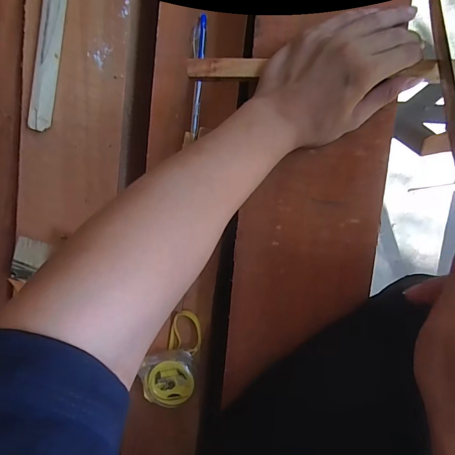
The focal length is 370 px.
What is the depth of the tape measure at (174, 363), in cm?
44.7
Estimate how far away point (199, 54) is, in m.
0.404
